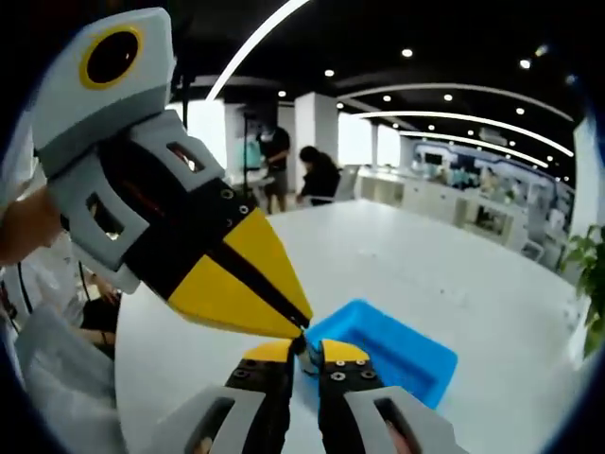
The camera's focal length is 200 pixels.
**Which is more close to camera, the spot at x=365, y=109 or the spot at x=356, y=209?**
In this photo, of the spot at x=365, y=109 and the spot at x=356, y=209, the one closer to the camera is the spot at x=356, y=209.

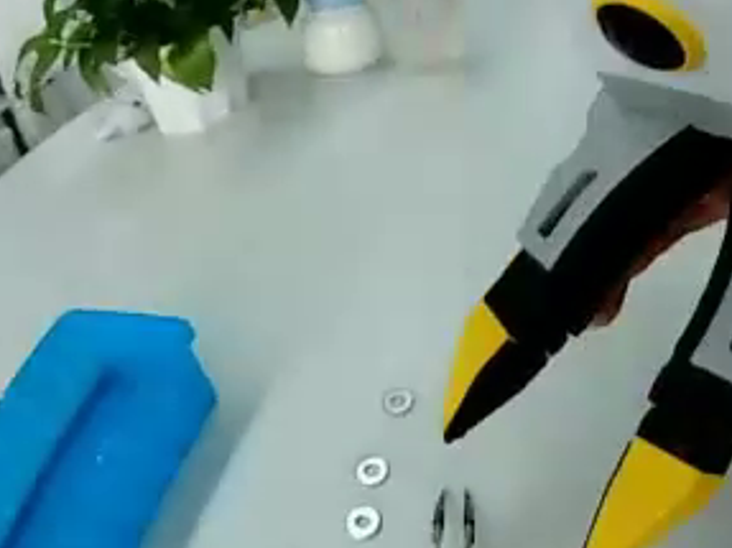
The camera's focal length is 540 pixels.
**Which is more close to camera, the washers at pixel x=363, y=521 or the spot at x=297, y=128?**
In this photo, of the washers at pixel x=363, y=521 and the spot at x=297, y=128, the one closer to the camera is the washers at pixel x=363, y=521.

